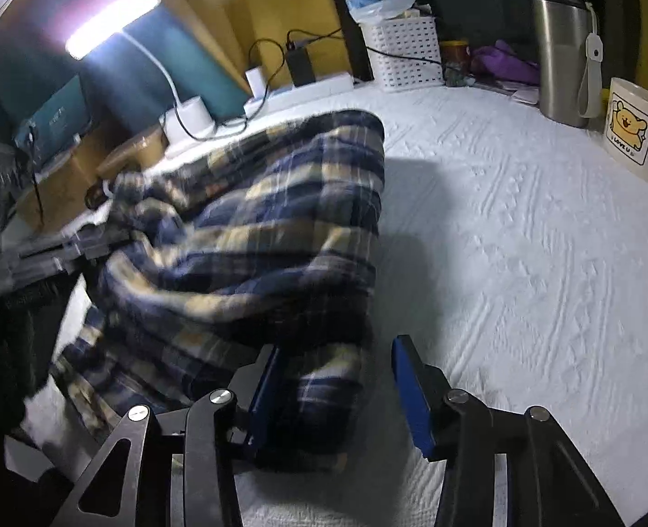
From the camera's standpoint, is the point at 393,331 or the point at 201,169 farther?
the point at 201,169

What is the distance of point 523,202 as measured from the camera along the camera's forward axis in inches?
6.19

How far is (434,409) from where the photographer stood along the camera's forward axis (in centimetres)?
7.0

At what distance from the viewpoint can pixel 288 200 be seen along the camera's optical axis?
0.467 ft

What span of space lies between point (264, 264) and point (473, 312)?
10.4 cm

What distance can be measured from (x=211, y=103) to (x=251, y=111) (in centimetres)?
9.4

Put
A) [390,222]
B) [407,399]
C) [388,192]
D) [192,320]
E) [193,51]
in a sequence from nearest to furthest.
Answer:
[407,399] < [192,320] < [390,222] < [388,192] < [193,51]

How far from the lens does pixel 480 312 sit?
12.4 centimetres

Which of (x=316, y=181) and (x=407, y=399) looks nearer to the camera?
(x=407, y=399)

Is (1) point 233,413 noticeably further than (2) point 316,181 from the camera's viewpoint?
No

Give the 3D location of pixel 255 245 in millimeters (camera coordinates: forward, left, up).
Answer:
(130, 32, 8)

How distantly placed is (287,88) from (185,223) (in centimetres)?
36.2

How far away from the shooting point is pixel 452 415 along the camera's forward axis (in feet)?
0.223

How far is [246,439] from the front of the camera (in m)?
0.064

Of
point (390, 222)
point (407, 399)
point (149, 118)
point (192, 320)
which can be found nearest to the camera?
point (407, 399)

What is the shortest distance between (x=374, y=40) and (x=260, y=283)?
1.224 feet

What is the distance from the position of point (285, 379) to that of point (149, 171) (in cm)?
49.2

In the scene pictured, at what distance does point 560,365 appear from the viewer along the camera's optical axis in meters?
0.092

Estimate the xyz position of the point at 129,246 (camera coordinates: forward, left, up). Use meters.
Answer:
(0.171, 0.142, 0.013)

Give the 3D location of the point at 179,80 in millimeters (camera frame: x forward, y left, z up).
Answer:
(382, 264, 329)

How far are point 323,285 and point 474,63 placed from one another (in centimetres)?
46.5

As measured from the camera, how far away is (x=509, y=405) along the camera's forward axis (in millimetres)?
92

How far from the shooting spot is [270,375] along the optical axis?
9.1 centimetres
